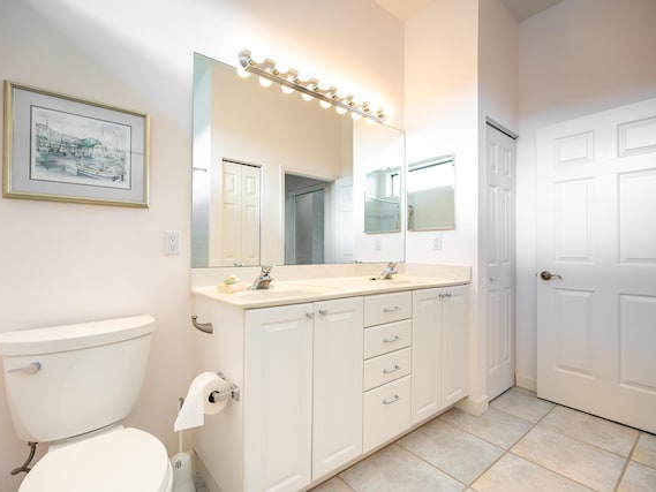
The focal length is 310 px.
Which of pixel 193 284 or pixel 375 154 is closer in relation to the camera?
pixel 193 284

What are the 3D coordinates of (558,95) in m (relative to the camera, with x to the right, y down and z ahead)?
(1.72, -1.13, 2.29)

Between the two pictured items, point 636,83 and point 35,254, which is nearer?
point 35,254

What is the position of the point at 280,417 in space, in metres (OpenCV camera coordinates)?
(-0.18, 0.66, 1.16)

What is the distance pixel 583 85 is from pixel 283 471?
9.82 ft

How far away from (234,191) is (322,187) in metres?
0.63

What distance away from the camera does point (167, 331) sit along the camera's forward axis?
141 cm

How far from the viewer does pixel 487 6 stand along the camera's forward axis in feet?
6.96

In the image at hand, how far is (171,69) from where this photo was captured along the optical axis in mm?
1423

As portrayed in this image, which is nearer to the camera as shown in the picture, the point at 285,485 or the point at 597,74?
the point at 285,485

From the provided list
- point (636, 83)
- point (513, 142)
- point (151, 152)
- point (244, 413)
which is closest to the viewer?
point (244, 413)

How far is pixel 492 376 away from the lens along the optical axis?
221 centimetres

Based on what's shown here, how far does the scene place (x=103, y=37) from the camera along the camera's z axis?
1.26 metres

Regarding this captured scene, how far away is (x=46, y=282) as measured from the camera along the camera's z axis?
115cm

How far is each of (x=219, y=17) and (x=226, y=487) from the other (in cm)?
216

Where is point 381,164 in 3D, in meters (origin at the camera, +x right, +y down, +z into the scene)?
(0.41, -0.63, 2.36)

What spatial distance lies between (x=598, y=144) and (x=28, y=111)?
3.06m

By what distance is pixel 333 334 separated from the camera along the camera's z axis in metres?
1.32

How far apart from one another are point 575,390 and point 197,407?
243 cm

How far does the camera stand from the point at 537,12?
2376 mm

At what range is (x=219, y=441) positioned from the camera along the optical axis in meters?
1.25

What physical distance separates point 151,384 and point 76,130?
3.67 feet

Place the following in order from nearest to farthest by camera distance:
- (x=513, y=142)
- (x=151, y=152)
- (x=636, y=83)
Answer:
(x=151, y=152) < (x=636, y=83) < (x=513, y=142)
